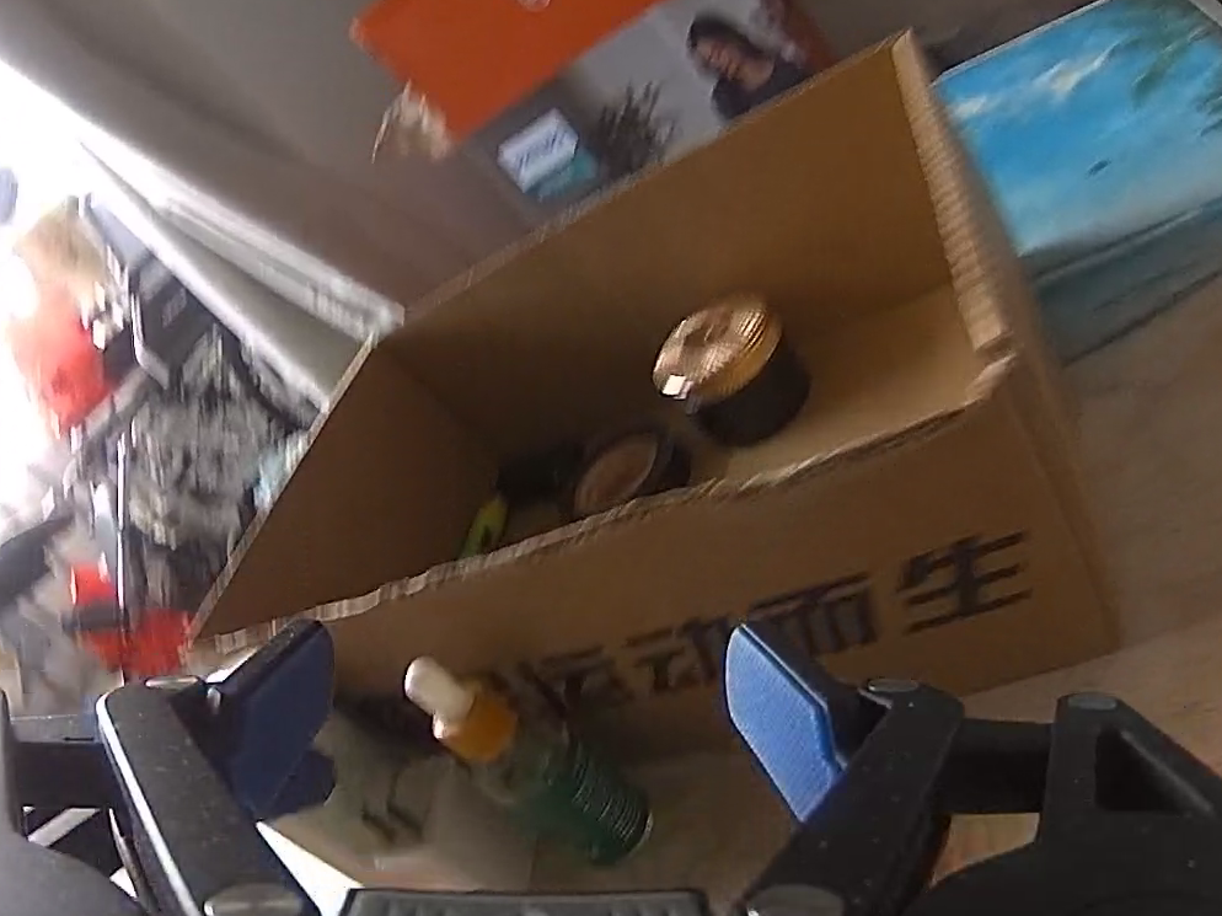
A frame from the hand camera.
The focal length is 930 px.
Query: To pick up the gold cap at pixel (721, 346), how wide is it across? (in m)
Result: 0.061
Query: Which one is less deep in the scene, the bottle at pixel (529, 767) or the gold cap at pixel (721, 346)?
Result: bottle
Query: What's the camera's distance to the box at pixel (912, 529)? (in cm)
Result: 19.6
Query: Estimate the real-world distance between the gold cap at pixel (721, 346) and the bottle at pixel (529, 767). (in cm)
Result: 20.4
